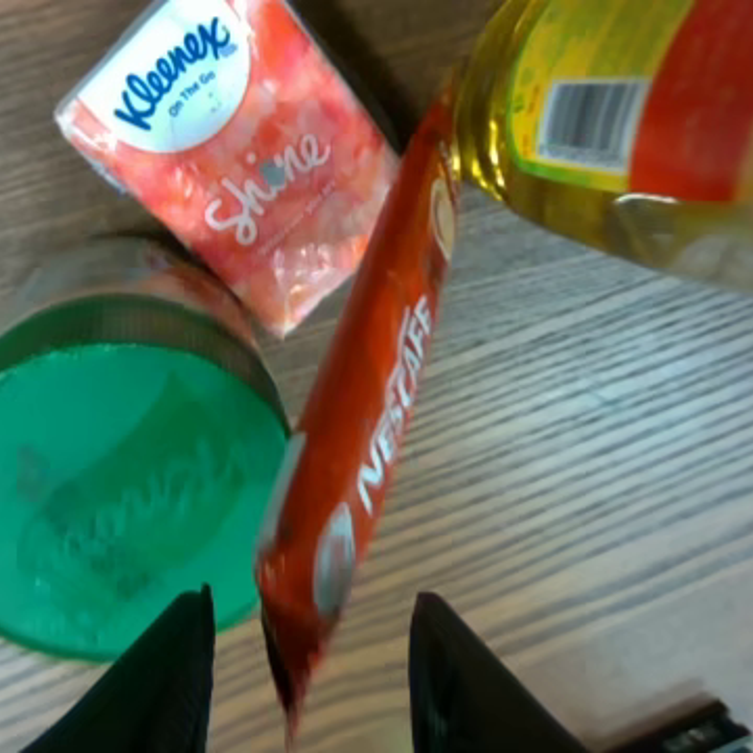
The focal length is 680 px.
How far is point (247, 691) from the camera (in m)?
0.251
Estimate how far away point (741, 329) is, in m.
0.237
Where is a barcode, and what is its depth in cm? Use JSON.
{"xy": [595, 107], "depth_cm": 13.2}
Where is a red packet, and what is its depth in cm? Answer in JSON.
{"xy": [333, 482], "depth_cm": 9.0}
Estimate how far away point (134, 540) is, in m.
0.120
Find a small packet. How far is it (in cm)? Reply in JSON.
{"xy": [214, 116], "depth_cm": 14.9}
